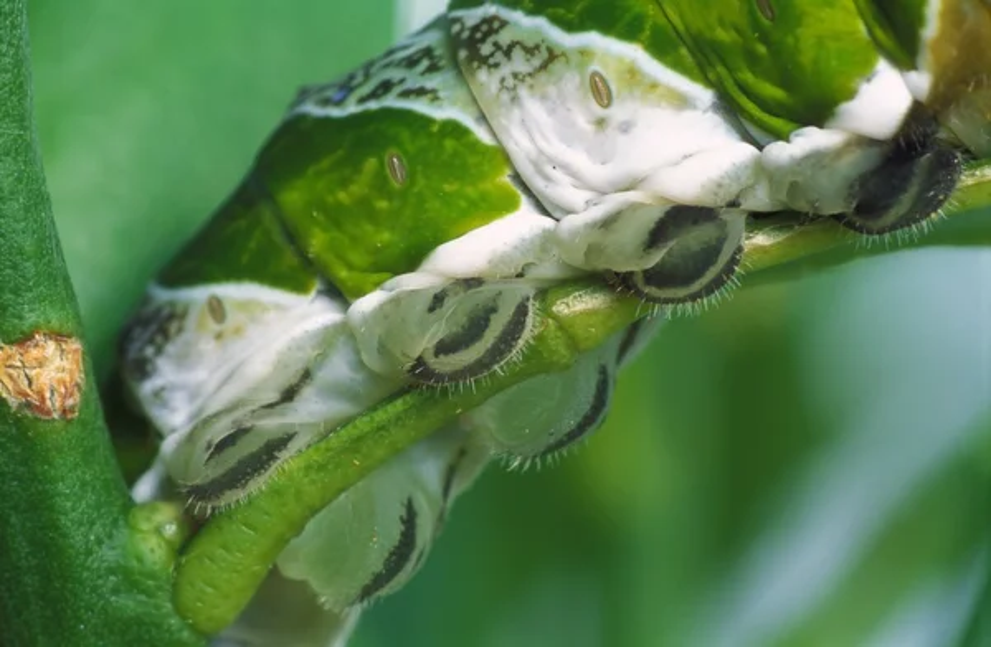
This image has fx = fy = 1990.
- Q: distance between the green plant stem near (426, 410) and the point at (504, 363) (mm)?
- It's about 3 mm.
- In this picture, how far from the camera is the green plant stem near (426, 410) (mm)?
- 60 mm or so.
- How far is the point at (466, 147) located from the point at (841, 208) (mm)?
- Looks like 15 mm.
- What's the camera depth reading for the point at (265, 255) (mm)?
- Its depth is about 76 mm.
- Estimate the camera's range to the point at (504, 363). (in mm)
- Roughly 61 mm from the viewpoint.
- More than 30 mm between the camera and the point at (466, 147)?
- yes
